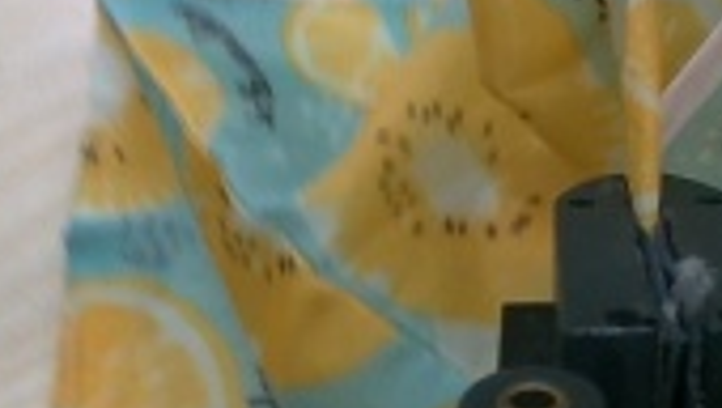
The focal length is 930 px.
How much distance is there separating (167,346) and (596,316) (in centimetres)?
9.5

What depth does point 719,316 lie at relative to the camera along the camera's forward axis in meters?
0.075

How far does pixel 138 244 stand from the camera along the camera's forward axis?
16.6 cm

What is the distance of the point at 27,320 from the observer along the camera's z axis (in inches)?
7.06

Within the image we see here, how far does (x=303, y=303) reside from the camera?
148mm

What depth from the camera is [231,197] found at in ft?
0.511

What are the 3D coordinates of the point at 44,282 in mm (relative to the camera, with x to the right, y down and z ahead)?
(-55, 14, 183)

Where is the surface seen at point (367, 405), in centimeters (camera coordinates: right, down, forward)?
(0.2, 3.0, 14.1)

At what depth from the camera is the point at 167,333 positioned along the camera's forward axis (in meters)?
0.159

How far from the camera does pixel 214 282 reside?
0.530 feet

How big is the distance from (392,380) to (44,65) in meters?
0.111

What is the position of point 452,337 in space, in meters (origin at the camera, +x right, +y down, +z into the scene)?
(0.015, 0.021, 0.147)

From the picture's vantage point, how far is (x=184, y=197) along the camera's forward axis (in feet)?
0.550

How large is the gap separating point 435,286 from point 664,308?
72mm

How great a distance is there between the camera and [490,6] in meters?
0.122
